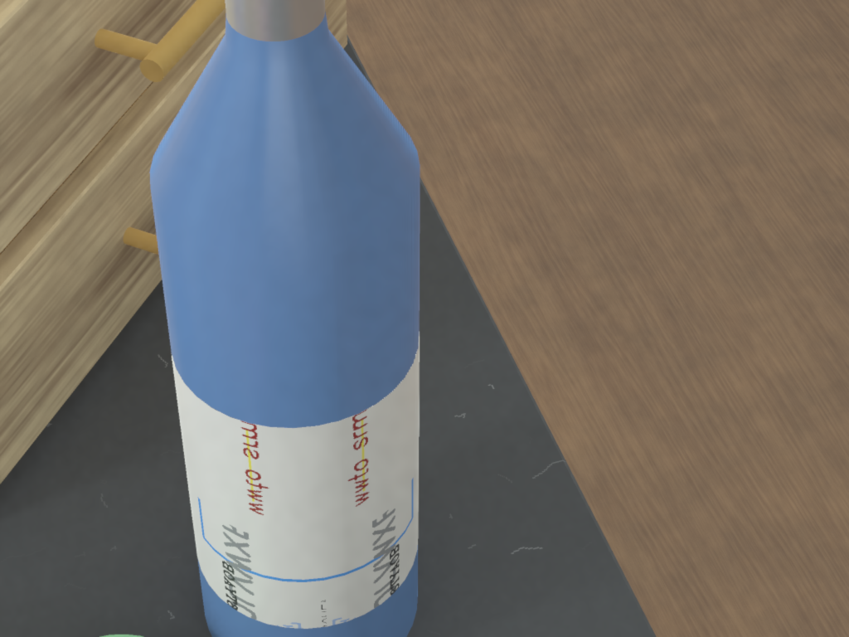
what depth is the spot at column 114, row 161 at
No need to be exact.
~0.82 m
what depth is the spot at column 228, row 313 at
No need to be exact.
~0.61 m
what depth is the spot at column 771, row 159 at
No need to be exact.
~1.92 m
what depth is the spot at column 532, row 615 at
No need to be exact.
~0.78 m
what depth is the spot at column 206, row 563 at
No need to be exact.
~0.73 m
